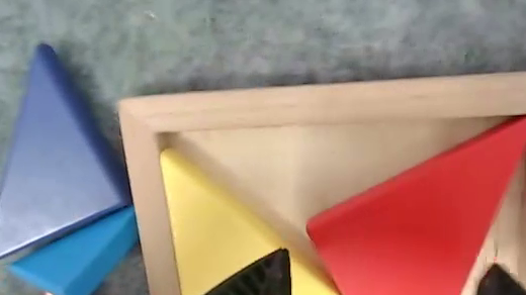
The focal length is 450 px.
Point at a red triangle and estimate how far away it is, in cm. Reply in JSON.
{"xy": [398, 247], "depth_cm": 12.8}
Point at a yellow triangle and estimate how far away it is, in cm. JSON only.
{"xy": [220, 236], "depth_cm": 13.2}
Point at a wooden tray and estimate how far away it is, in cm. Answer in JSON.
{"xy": [293, 151], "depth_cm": 13.0}
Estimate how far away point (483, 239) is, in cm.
12.6
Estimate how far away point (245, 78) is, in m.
0.127
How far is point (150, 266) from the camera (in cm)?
13.5
